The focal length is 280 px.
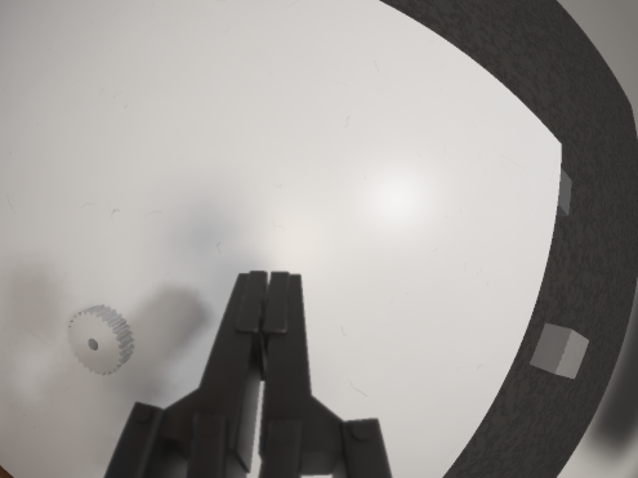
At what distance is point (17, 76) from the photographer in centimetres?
11.2

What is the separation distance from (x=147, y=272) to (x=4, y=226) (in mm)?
146

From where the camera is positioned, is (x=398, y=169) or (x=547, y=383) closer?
(x=398, y=169)

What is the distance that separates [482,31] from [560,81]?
1.01m

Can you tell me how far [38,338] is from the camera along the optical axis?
12.5 centimetres

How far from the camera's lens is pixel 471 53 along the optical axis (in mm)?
1299

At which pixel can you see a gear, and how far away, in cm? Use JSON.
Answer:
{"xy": [107, 336], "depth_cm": 12.3}

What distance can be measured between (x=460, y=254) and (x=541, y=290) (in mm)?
1817

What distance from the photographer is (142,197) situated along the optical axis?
0.479ft

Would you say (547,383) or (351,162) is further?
(547,383)

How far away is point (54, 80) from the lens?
0.411ft

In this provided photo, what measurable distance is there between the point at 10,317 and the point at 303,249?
0.24m

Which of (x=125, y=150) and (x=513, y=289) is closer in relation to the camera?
(x=125, y=150)

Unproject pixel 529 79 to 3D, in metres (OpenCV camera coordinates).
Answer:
(1.583, -1.128, 1.425)

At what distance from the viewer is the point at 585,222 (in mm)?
1540

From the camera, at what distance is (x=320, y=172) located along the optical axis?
16.9 cm

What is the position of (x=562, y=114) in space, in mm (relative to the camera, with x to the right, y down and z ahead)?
(2009, -952, 1513)

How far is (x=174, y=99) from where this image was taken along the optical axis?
0.490 feet
